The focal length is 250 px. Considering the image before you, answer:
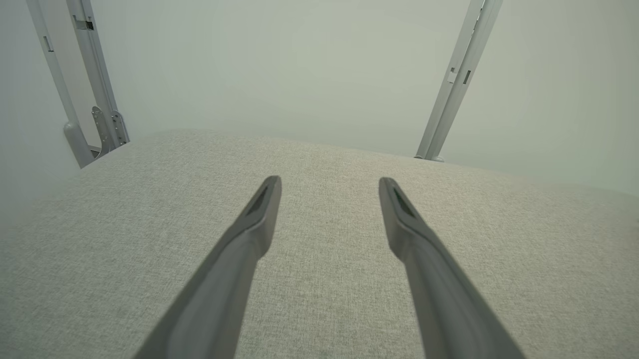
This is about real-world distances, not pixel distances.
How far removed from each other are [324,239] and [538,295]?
209 millimetres

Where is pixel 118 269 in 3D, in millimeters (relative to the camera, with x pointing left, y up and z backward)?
(171, -84, -199)

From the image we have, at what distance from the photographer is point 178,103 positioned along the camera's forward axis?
744 mm

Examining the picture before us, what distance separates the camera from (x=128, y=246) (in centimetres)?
21.9

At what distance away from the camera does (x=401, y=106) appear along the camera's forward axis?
2.253 feet

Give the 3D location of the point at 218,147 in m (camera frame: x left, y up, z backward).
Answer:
(0.164, 0.040, -0.395)

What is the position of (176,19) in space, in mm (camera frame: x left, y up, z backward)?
(375, 402, -621)

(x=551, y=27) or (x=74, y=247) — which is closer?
(x=74, y=247)

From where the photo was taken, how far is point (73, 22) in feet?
2.063

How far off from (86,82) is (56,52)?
123 mm

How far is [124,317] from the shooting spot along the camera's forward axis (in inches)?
6.74

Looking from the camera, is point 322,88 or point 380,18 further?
point 322,88

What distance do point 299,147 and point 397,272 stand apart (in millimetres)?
271

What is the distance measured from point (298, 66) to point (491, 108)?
0.551 meters

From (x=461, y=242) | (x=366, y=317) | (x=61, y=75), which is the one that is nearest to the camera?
(x=366, y=317)

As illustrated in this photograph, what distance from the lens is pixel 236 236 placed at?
0.239 ft

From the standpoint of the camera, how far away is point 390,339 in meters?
0.179

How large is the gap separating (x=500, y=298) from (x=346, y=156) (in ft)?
0.903

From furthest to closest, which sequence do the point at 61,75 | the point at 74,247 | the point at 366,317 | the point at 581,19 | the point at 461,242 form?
1. the point at 61,75
2. the point at 581,19
3. the point at 461,242
4. the point at 74,247
5. the point at 366,317

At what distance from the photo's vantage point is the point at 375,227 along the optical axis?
270mm

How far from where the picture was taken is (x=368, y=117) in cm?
71.2

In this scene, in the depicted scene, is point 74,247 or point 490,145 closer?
point 74,247

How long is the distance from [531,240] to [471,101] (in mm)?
509
